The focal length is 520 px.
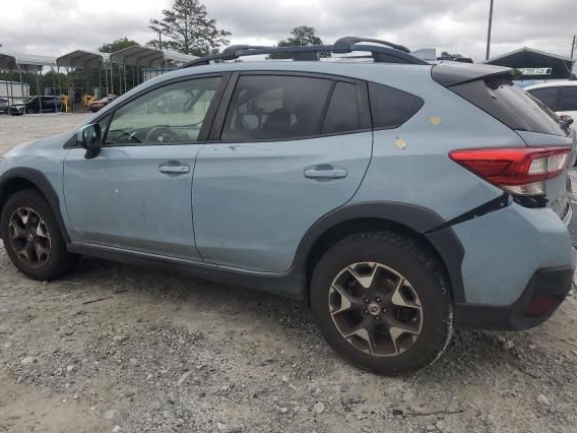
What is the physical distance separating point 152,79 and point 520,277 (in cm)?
249

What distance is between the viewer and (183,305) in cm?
360

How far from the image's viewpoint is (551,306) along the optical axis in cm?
243

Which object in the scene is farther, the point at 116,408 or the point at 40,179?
the point at 40,179

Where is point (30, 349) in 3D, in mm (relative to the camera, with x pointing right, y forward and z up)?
(-1495, 3001, -769)

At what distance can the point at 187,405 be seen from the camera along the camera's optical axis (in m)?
2.52

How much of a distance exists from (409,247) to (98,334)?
1959 millimetres

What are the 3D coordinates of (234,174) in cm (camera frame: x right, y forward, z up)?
(-31, 291, 24)

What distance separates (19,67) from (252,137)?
35.5 meters

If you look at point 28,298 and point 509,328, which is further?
point 28,298

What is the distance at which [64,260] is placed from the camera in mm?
3885

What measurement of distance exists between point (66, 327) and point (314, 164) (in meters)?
1.91

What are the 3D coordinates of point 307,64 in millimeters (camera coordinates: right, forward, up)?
(106, 2928, 862)

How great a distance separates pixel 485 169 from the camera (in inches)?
91.5

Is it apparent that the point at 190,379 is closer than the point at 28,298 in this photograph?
Yes

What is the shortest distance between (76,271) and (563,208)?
138 inches

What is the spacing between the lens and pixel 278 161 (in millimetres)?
2783

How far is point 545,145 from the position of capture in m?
2.41

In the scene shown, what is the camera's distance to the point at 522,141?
7.74 ft

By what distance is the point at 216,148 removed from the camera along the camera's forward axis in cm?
301

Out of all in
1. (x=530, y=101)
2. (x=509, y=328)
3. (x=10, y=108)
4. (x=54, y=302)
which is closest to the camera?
(x=509, y=328)

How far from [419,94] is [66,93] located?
47583 millimetres

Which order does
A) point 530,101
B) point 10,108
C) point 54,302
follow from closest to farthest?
point 530,101 < point 54,302 < point 10,108
